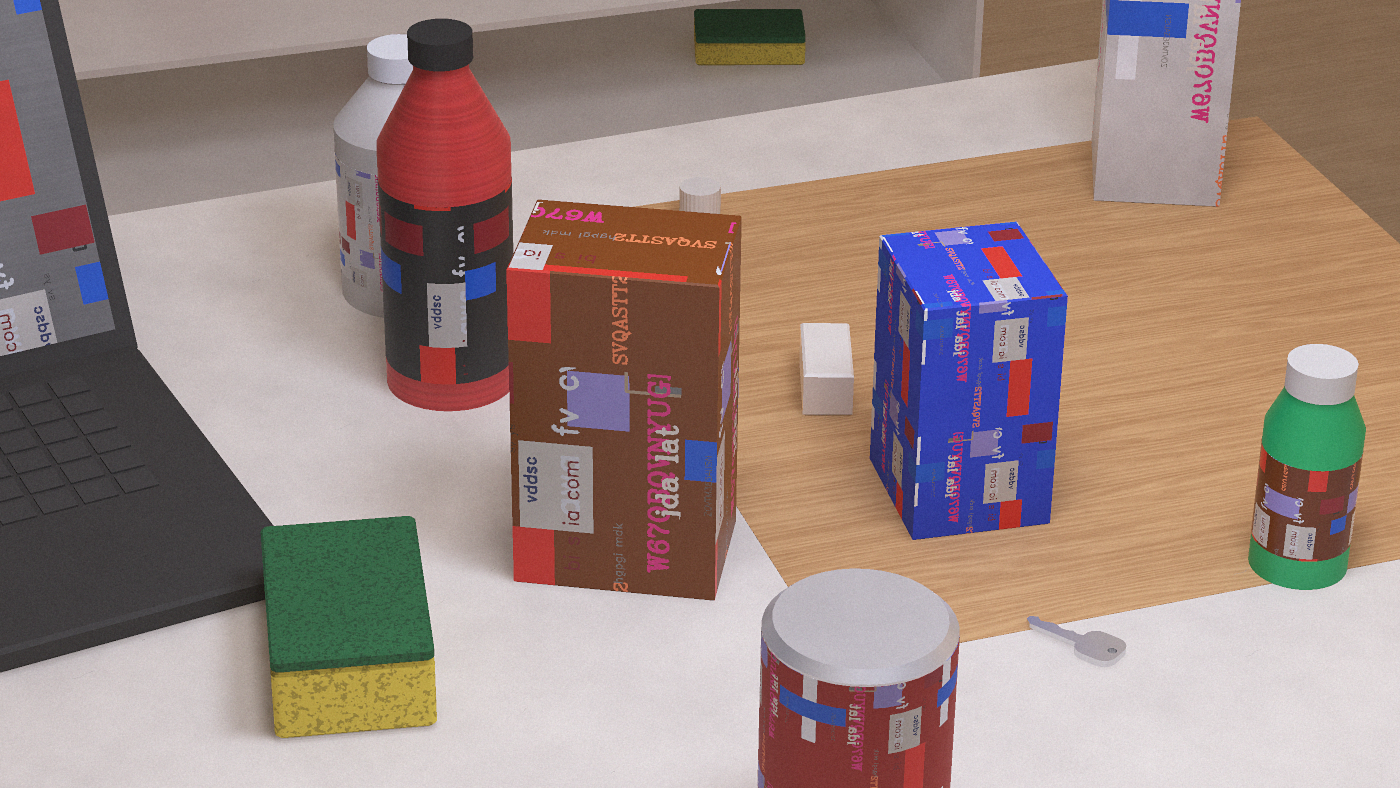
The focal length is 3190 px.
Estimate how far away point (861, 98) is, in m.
1.833
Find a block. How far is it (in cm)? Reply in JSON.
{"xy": [826, 369], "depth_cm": 151.8}
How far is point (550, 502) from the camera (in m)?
1.378
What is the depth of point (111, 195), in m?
2.502
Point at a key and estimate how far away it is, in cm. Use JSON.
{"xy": [1085, 644], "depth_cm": 135.9}
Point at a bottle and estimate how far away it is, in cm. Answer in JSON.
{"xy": [445, 229], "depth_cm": 147.7}
